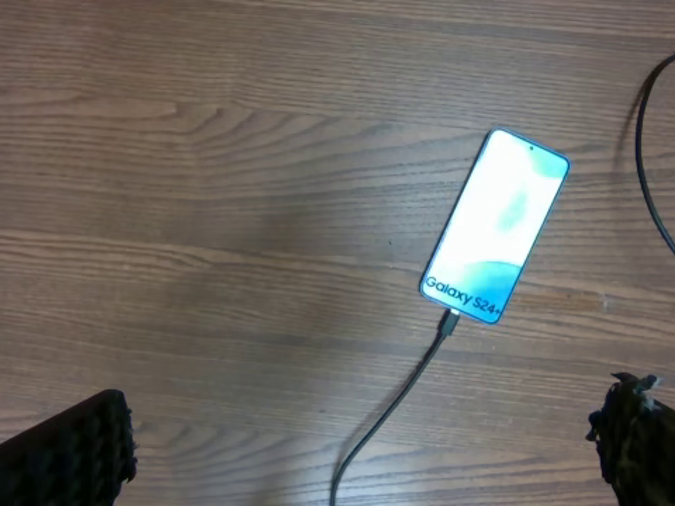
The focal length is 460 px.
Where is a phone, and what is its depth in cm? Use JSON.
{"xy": [518, 173], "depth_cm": 38.9}
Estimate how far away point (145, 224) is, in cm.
39.9
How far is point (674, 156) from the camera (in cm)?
39.7
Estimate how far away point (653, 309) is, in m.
0.404
